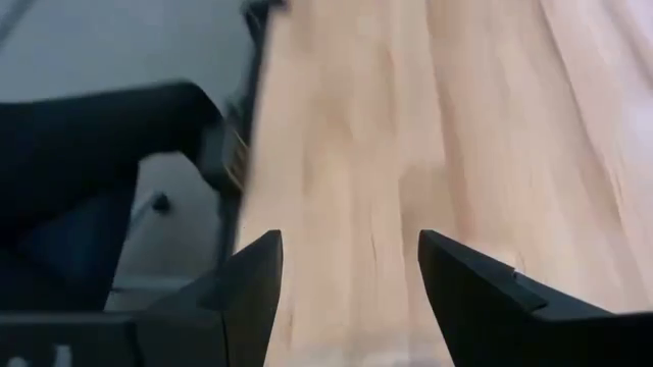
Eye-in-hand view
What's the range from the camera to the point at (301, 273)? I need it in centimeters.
From the viewpoint of this photo, the point at (301, 273) is 28.5 cm away.

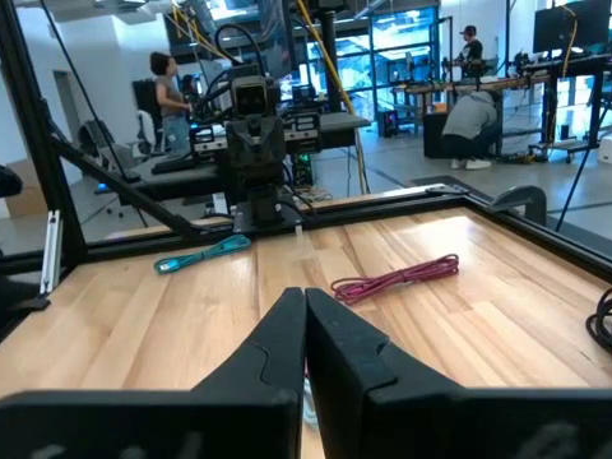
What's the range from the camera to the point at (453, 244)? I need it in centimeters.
From the viewpoint of this photo, the point at (453, 244) is 63.5 cm away.

